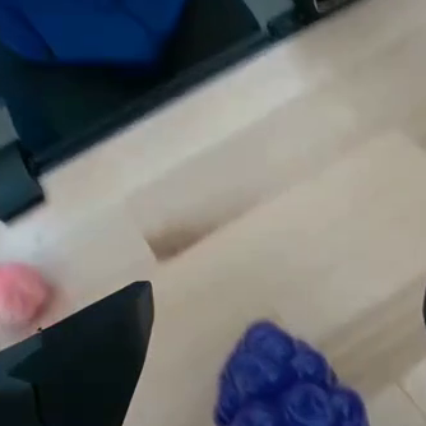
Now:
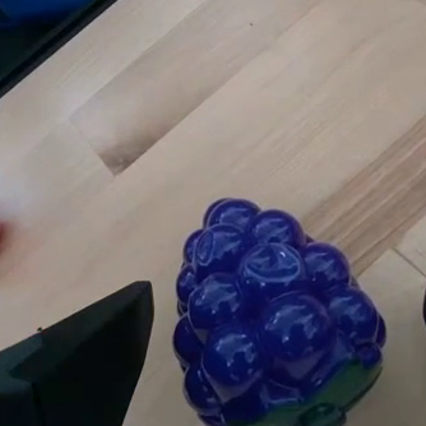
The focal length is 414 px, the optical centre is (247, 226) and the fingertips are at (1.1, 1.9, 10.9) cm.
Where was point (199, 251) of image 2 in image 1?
[243, 375]
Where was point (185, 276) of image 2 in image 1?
[226, 390]
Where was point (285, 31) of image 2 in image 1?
[328, 164]
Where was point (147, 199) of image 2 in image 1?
[187, 292]
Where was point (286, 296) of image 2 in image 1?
out of view
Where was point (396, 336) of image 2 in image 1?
out of view
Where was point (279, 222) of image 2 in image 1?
[310, 360]
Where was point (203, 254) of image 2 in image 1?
[247, 379]
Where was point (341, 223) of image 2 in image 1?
[356, 349]
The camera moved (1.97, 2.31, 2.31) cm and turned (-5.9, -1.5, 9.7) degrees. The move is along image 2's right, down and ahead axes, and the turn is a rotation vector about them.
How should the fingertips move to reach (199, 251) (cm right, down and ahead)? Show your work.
Match in image 1: (243, 375)
Lens distortion: small
Corrected for the turn = (243, 375) rotated by (5.9, 1.5, -9.7) degrees = (275, 326)
Disparity in x = 275 − 199 = 76 px
Pixels from centre = 275 − 247 = 28 px
Depth = (focal length × move right − pixels from centre × move ahead) ÷ disparity = (414 × 1.97 − 28 × 2.31) ÷ 76 = (815.58 − 64.68) ÷ 76 = 750.9 ÷ 76 = 9.9 cm
Right of the camera = (x − centre x) × depth ÷ focal length = (199 − 247) × 9.9 ÷ 414 = -1.1 cm
Down from the camera = (y − centre y) × depth ÷ focal length = (251 − 226) × 9.9 ÷ 414 = 0.6 cm
From the fingertips = (right, down, depth) − fingertips = (-1.1, 0.6, 9.9) − (1.1, 1.9, 10.9) = (-2.2, -1.3, -1.0) cm
Between the fingers? maybe
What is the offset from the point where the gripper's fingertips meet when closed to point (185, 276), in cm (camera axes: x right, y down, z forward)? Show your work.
Match in image 1: (226, 390)
Lens distortion: small
Corrected for the turn = (226, 390) rotated by (5.9, 1.5, -9.7) degrees = (261, 343)
Disparity in x = 261 − 185 = 76 px
Pixels from centre = 261 − 247 = 14 px
Depth = (focal length × move right − pixels from centre × move ahead) ÷ disparity = (414 × 1.97 − 14 × 2.31) ÷ 76 = (815.58 − 32.34) ÷ 76 = 783.24 ÷ 76 = 10.3 cm
Right of the camera = (x − centre x) × depth ÷ focal length = (185 − 247) × 10.3 ÷ 414 = -1.5 cm
Down from the camera = (y − centre y) × depth ÷ focal length = (276 − 226) × 10.3 ÷ 414 = 1.2 cm
From the fingertips = (right, down, depth) − fingertips = (-1.5, 1.2, 10.3) − (1.1, 1.9, 10.9) = (-2.6, -0.7, -0.6) cm
Between the fingers? maybe
